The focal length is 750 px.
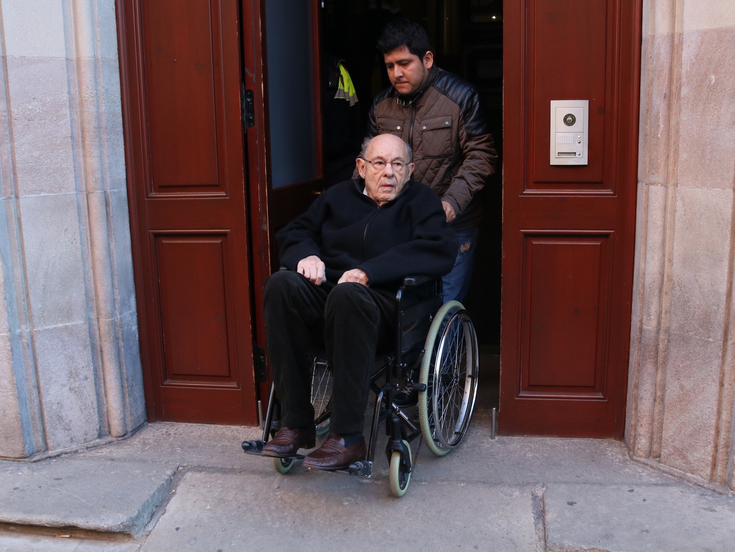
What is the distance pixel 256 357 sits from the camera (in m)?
3.80

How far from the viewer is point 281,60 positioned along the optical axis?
13.0 feet

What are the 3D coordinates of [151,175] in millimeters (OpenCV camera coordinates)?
(-1059, -494, 3685)

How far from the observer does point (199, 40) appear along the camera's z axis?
11.6 ft

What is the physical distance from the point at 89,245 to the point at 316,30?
6.01 ft

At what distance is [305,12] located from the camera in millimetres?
4311

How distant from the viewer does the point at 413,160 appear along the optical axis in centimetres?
384

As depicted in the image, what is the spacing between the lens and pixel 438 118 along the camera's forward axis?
373 centimetres

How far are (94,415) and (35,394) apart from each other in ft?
0.99

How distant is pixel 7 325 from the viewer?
3343mm

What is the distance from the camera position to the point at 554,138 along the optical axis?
3.34 meters

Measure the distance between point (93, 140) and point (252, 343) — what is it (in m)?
1.22

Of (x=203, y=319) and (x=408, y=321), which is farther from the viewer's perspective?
(x=203, y=319)

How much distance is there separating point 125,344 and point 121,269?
373 millimetres

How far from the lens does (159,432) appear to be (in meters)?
3.79

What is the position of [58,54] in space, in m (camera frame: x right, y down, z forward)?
(-1.37, -0.98, 3.34)

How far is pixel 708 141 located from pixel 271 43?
212cm

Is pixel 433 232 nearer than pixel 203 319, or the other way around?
pixel 433 232

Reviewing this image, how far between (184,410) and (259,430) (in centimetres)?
42

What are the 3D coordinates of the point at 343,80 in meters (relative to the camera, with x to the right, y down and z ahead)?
(-0.14, -1.18, 4.52)

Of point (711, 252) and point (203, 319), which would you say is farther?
point (203, 319)
